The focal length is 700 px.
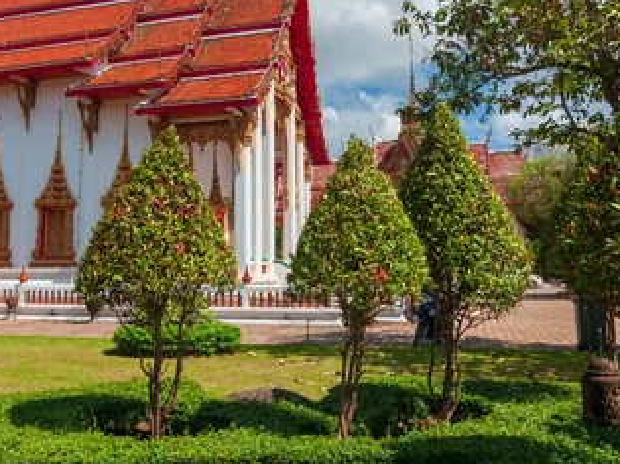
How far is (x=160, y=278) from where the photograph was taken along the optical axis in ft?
16.0

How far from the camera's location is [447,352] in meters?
6.06

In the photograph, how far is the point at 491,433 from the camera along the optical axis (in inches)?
198

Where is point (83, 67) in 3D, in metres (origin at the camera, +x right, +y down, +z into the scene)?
(-6.63, -4.81, 19.85)

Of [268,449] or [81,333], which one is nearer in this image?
[268,449]

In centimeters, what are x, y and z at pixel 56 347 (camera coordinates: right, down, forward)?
(-447, 201, 1222)

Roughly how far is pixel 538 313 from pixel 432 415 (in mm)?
17324

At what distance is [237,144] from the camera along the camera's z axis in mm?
19032

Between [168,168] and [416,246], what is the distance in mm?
1943

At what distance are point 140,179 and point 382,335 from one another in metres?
10.3

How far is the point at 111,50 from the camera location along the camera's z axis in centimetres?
2039

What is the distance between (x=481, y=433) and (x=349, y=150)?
2238 millimetres

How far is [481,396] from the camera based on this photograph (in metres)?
6.72

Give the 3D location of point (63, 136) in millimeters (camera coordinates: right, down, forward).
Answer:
(-7591, -2942, 21020)

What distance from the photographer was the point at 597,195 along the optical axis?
365cm

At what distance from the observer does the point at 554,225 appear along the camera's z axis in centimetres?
482

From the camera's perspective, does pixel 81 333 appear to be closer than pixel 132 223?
No

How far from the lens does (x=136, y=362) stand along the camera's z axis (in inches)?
407

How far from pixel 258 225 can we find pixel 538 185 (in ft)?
70.7

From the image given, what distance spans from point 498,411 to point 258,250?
44.8 feet

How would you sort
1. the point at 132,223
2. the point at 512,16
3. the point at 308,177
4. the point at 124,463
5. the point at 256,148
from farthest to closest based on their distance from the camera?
the point at 308,177 → the point at 256,148 → the point at 512,16 → the point at 132,223 → the point at 124,463

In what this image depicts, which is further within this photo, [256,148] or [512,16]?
[256,148]

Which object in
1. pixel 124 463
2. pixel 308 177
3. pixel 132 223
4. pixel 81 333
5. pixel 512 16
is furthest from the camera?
pixel 308 177
